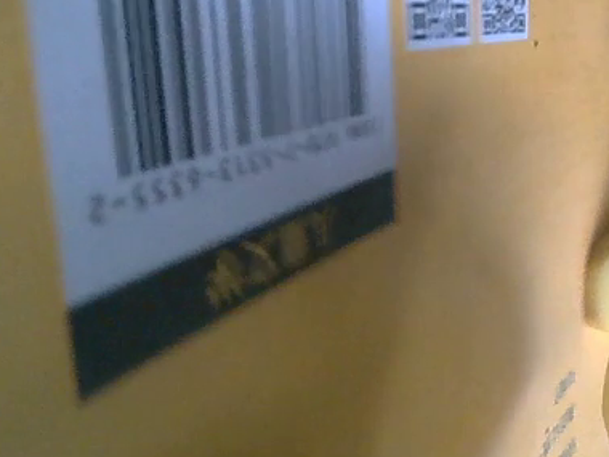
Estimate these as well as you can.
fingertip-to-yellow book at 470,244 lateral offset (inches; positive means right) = 0.4
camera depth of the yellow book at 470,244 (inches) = 3.2
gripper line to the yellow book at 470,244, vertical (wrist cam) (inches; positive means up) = 1.0
